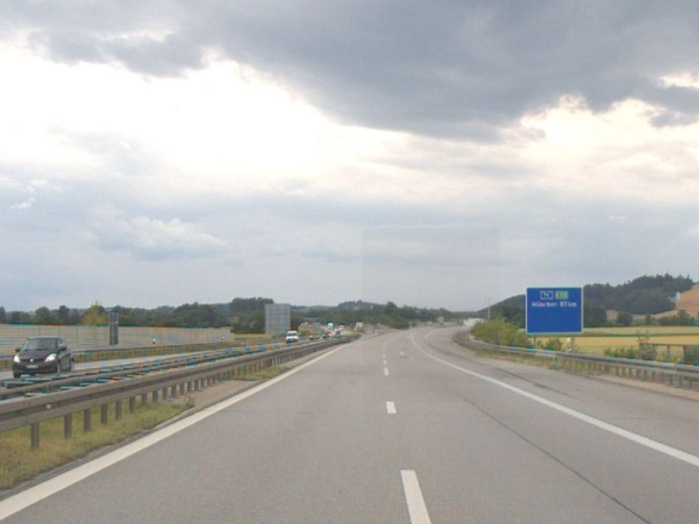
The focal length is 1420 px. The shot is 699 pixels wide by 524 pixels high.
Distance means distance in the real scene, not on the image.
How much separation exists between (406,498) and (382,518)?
1535mm

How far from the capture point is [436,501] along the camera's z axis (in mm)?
13139

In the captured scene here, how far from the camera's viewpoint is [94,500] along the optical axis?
42.4 ft

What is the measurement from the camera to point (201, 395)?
33080 millimetres

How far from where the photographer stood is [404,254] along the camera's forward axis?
48636mm

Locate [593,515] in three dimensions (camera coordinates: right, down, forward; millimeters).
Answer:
(2110, 2090, 12130)

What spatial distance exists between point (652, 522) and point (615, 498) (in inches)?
73.0

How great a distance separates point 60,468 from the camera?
52.0ft

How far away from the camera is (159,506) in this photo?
12.6 meters

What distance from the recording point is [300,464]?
1666 cm

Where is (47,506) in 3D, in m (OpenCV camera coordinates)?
(-2.64, 2.04, 12.39)

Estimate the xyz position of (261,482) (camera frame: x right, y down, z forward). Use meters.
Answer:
(-0.91, 2.18, 14.63)

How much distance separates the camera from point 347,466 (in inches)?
651

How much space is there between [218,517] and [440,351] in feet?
122

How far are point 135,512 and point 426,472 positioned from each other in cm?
458

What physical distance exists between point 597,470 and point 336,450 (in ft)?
13.1

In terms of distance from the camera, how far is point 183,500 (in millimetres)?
12937

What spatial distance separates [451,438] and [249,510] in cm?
937
